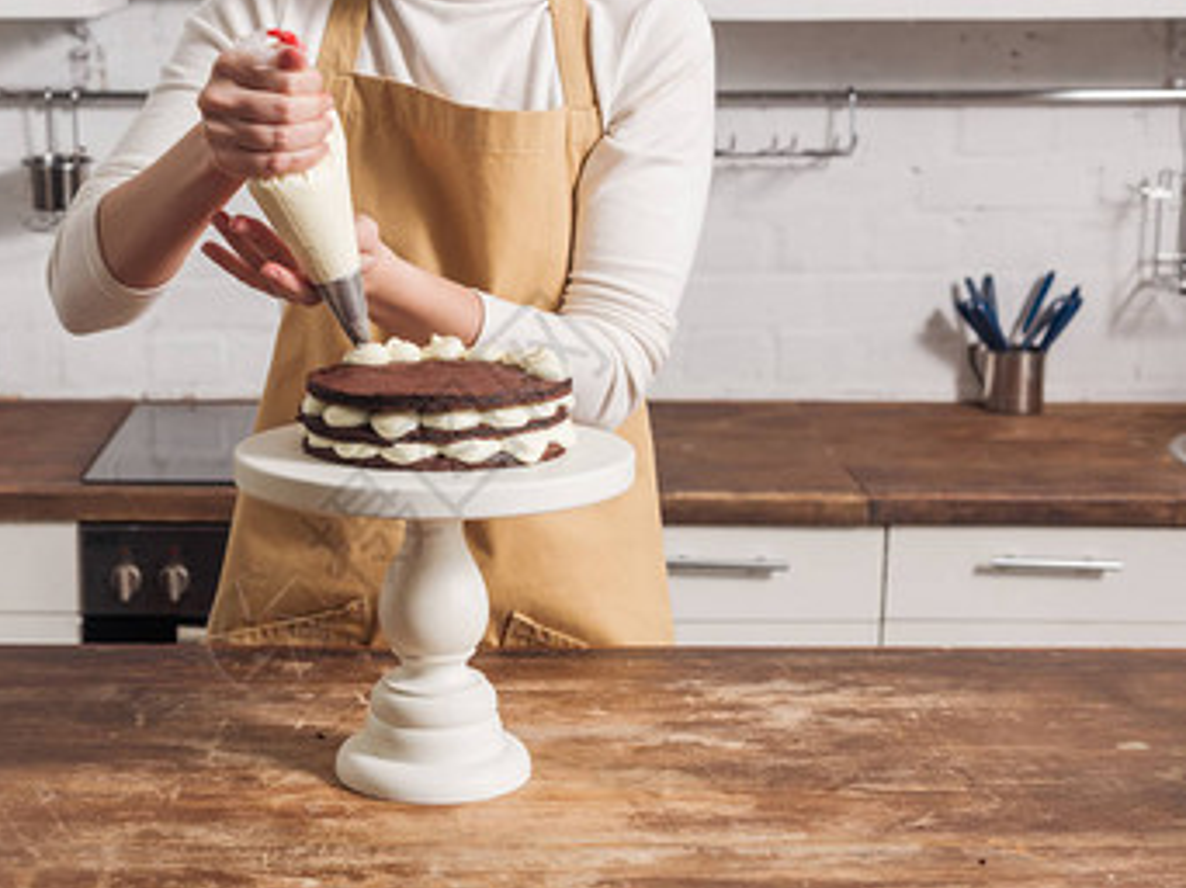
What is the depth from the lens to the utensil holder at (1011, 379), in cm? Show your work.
Opposite edges: (969, 362), (1045, 362)
Actual size parallel to the image plane ≈ 12.7 cm
Size in the image = 1045 - 969 = 76 px
Focal length ≈ 1810 px
Depth = focal length * actual size / size in the image = 1810 * 12.7 / 76 = 302.5 cm
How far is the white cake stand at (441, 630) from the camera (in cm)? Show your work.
Opposite edges: (235, 478), (634, 478)
Actual size parallel to the image plane ≈ 29.9 cm
Size in the image = 634 - 235 = 399 px
Depth = focal length * actual size / size in the image = 1810 * 29.9 / 399 = 135.6 cm
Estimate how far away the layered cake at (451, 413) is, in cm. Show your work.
Opposite edges: (299, 404), (571, 404)
Actual size parallel to the image plane ≈ 20.0 cm
Size in the image = 571 - 299 = 272 px
Depth = focal length * actual size / size in the image = 1810 * 20.0 / 272 = 133.1 cm
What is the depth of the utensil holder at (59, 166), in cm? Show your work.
Opposite edges: (43, 90), (59, 217)
Actual size parallel to the image plane ≈ 21.1 cm
Size in the image = sqrt((59 - 43)^2 + (217 - 90)^2) = 128 px
Depth = focal length * actual size / size in the image = 1810 * 21.1 / 128 = 298.4 cm
